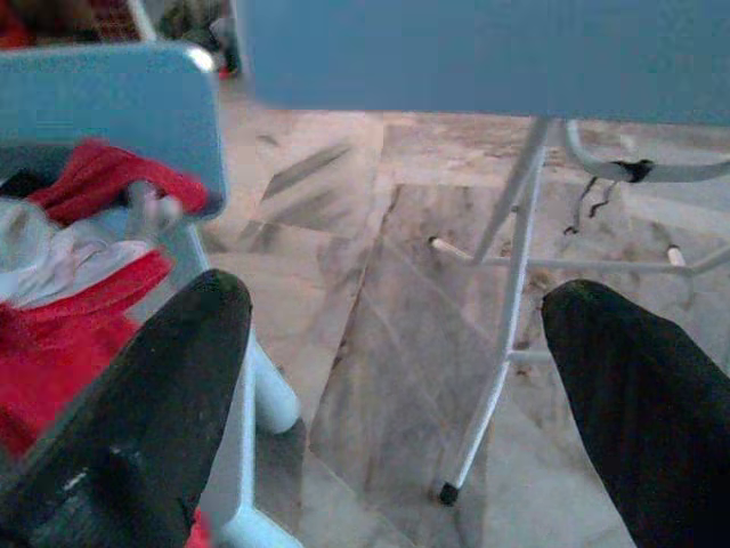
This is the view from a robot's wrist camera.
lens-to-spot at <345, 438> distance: 80.6 centimetres.
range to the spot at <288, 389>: 77.8 centimetres.
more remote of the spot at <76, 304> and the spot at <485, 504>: The spot at <485, 504>.
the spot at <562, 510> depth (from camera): 71.1 centimetres.
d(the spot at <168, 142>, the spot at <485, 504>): 68.0 centimetres.
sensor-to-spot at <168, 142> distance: 43.5 centimetres.
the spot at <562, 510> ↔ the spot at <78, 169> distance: 77.8 centimetres.
